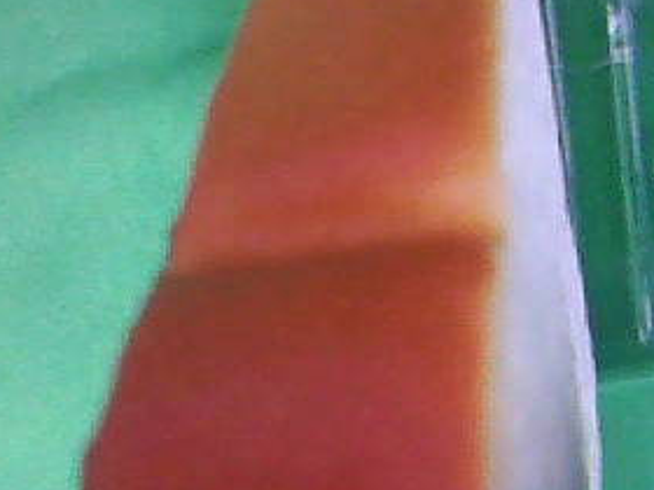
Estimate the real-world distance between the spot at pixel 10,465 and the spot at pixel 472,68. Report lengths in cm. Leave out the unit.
17.1
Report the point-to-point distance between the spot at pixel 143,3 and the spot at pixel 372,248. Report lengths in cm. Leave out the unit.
12.2
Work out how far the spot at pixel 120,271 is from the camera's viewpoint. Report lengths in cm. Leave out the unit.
20.0
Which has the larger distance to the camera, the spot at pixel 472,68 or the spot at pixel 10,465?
spot at pixel 10,465
